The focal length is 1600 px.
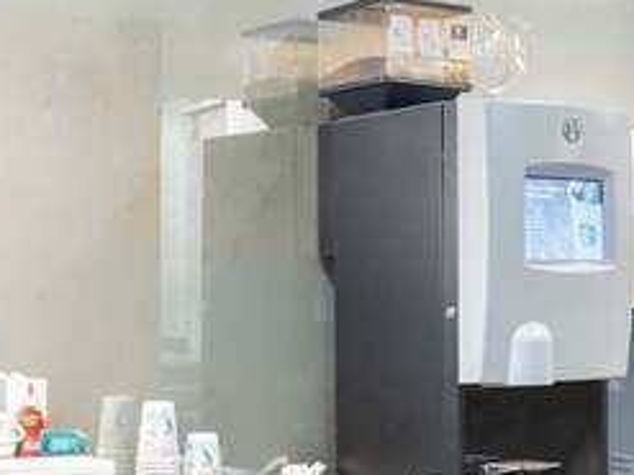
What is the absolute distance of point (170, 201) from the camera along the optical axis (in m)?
3.15

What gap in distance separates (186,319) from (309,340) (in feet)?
1.00

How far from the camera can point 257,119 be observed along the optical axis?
3.30m

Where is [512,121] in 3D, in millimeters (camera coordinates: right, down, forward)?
(353, -209, 2908)

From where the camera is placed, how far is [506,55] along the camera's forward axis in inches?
144

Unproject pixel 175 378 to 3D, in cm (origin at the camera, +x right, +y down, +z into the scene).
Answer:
(-28, 28, 315)

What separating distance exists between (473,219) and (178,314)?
0.64 m

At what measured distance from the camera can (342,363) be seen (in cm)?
326

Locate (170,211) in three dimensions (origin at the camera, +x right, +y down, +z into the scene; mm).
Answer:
(-288, -50, 3154)

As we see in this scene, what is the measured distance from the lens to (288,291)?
3330mm

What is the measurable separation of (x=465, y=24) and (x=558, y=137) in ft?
1.67

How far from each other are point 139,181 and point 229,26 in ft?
1.26

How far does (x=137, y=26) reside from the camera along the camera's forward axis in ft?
10.2

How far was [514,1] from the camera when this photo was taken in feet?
12.1

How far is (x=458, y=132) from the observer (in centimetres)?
292

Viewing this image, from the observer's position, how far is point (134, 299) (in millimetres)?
3091

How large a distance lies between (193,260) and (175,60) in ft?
1.31

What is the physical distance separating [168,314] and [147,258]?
0.39 ft
